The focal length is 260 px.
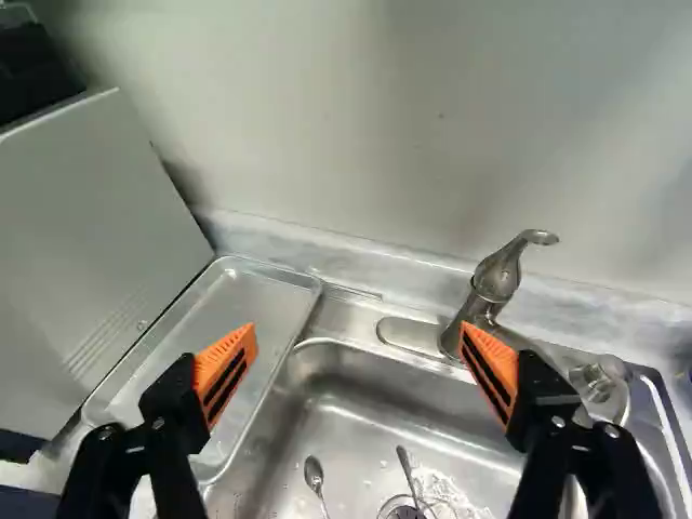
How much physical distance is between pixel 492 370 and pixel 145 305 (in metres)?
0.480

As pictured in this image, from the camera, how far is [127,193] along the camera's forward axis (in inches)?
13.27

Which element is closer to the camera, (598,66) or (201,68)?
(598,66)

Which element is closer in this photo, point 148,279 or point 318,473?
point 148,279

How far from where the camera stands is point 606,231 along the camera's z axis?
0.324 metres

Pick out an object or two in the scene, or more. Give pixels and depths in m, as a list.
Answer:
- metal tray (240, 316): 0.463 m

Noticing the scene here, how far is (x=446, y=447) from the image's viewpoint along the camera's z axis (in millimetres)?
496

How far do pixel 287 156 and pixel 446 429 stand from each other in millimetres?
563

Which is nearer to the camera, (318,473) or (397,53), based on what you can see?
(397,53)

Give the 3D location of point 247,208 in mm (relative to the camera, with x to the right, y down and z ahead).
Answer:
(-207, -118, 488)

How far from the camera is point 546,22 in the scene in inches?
8.32

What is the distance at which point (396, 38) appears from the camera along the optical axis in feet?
0.819

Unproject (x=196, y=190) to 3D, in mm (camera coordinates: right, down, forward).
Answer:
(-308, -153, 494)

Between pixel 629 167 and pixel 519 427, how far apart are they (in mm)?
322

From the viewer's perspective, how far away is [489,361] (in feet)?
0.453

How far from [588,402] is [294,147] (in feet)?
1.827

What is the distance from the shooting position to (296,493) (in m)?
0.461

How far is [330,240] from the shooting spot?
1.506ft
